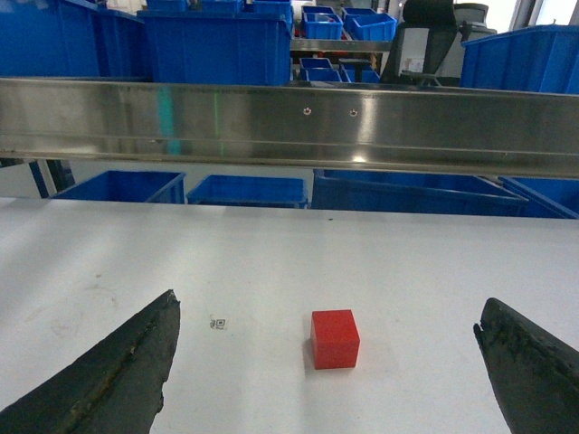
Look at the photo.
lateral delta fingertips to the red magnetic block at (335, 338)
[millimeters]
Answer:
right: 20
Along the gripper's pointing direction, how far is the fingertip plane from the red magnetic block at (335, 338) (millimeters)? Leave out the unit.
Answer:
133
